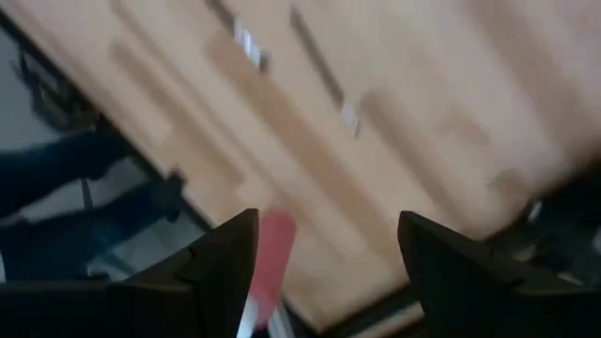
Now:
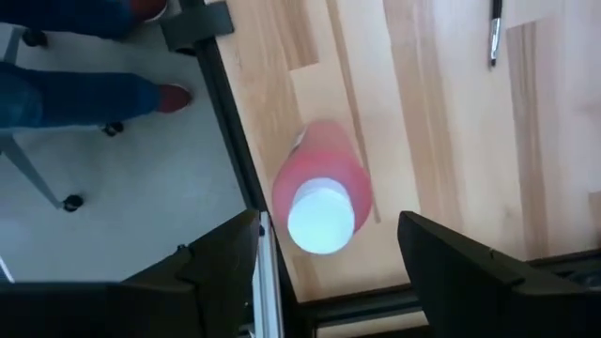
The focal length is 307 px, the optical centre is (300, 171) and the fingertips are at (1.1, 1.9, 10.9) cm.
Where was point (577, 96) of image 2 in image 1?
[432, 122]
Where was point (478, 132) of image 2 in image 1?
[373, 173]
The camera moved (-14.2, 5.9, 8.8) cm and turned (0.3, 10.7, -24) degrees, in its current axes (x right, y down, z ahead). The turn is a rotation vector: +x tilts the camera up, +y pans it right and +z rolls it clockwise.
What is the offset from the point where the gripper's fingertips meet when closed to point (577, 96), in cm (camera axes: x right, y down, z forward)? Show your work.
In image 1: (432, 122)
Lens distortion: small
Corrected for the turn = (432, 122) rotated by (-0.3, -10.7, 24) degrees = (377, 170)
Shift in x = 377 - 577 = -200 px
Pixels from centre = 377 - 300 = 77 px
Depth = (focal length * move right - pixels from centre * move ahead) / shift = (307 * (-14.2) - 77 * 8.8) / (-200) = (-4359.4 - 677.6) / (-200) = -5037 / (-200) = 25.2 cm
Right of the camera: about 23.0 cm
Down from the camera: about -6.2 cm
From the fingertips = (right, down, depth) - fingertips = (23.0, -6.2, 25.2) - (1.1, 1.9, 10.9) = (21.9, -8.1, 14.3) cm
Is that point where the fingertips would close? no
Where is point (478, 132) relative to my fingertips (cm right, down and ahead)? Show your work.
In image 1: (373, 173)
Lens distortion: small
Corrected for the turn = (373, 173) rotated by (-0.3, -10.7, 24) degrees = (309, 192)
Shift in x = 309 - 478 = -169 px
Pixels from centre = 309 - 300 = 9 px
Depth = (focal length * move right - pixels from centre * move ahead) / shift = (307 * (-14.2) - 9 * 8.8) / (-169) = (-4359.4 - 79.2) / (-169) = -4438.6 / (-169) = 26.3 cm
Right of the camera: about 15.4 cm
Down from the camera: about -3.3 cm
From the fingertips = (right, down, depth) - fingertips = (15.4, -3.3, 26.3) - (1.1, 1.9, 10.9) = (14.3, -5.2, 15.4) cm
Is that point where the fingertips would close? no
